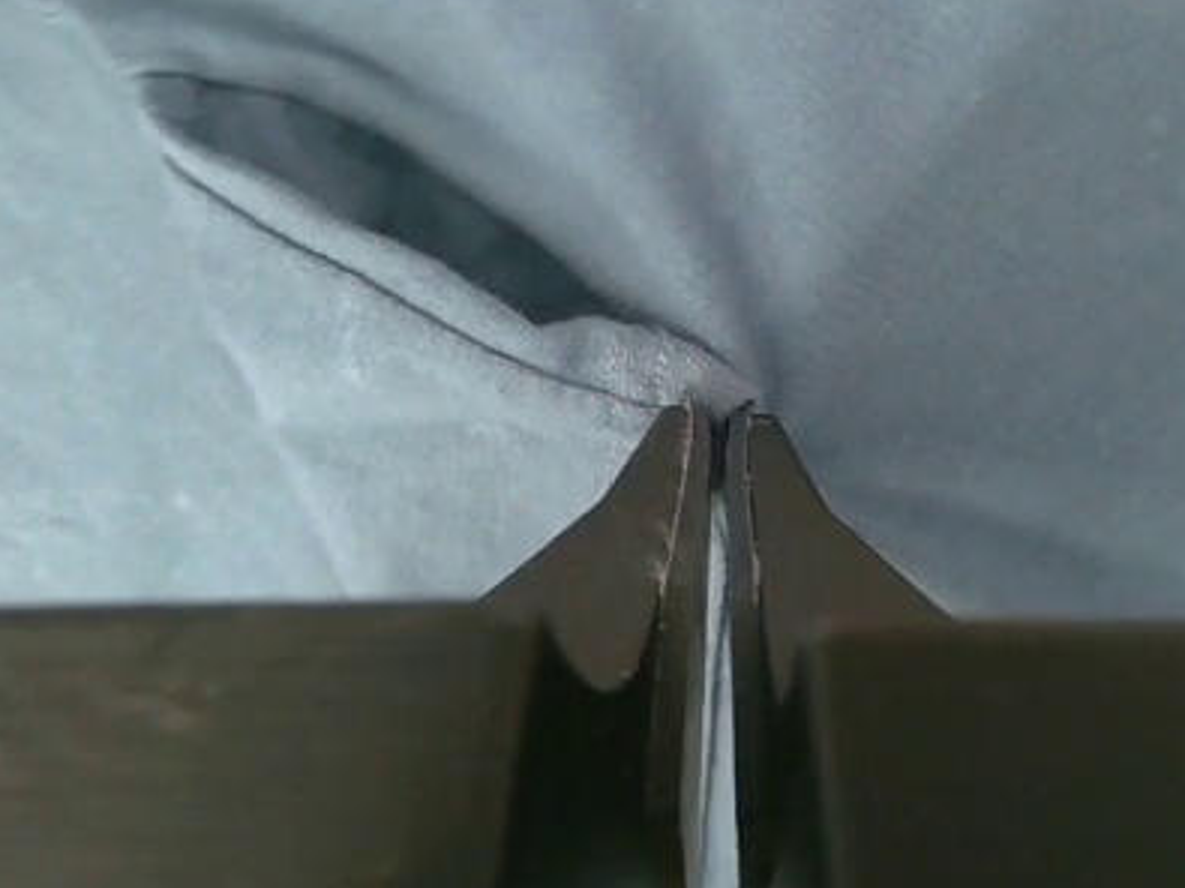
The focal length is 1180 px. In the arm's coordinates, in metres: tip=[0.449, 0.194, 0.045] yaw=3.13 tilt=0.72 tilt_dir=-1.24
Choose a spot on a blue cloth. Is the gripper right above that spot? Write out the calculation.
Blue cloth: pixel (385, 34)
Where the gripper would land: (761, 392)
Gap right in the image: about -0.059 m
Gap up in the image: about 0.050 m
Image right, in the arm's axes = (cos(yaw), sin(yaw)) = (cos(3.13), sin(3.13)) = (-1.000, 0.012)
Image up, in the arm's axes = (-sin(yaw), cos(yaw)) = (-0.012, -1.000)
Move = gap right * image right + gap up * image up = -0.059 * (-1.000, 0.012) + 0.050 * (-0.012, -1.000) = (0.058, -0.051) m
Goal = tip + move = (0.449, 0.194) + (0.058, -0.051) = (0.507, 0.143) m
Length of the move = sqrt(0.058^2 + (-0.051)^2) = 0.077 m
Lined up (within 0.02 m)? 0.077 >= 0.02, so no
